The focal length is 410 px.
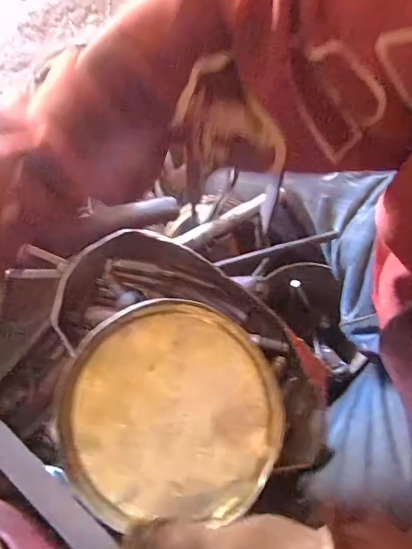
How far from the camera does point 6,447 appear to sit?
0.389 m

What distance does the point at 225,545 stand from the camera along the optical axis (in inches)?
10.48

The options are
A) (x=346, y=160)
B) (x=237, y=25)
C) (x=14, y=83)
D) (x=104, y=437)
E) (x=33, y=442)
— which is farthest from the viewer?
(x=14, y=83)

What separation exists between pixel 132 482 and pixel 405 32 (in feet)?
1.202

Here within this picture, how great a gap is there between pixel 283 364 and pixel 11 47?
102.3cm

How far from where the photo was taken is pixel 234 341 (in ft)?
1.218

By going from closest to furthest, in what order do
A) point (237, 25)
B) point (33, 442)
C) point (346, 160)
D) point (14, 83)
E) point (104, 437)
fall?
point (237, 25) < point (346, 160) < point (104, 437) < point (33, 442) < point (14, 83)

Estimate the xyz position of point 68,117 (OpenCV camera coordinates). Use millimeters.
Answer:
(-82, -93, 234)

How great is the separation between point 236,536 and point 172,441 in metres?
0.099

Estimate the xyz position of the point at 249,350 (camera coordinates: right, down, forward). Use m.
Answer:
(0.039, 0.068, 0.369)

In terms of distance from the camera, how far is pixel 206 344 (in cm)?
37.3

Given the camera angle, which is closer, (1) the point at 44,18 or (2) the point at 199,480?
(2) the point at 199,480

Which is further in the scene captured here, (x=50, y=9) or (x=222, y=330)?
(x=50, y=9)

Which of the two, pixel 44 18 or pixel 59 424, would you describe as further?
pixel 44 18

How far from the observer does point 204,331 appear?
37.4 cm

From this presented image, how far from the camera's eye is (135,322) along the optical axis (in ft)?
1.226

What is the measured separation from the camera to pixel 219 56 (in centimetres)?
24.8

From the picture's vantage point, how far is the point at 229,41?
24.3cm

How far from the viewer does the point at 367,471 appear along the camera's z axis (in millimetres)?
403

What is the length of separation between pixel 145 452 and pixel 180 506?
1.95 inches

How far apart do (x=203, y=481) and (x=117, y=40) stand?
334 millimetres

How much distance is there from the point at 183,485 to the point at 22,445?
0.545 feet

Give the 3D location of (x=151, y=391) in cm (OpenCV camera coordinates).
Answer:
(-5.0, 10.4, 36.5)
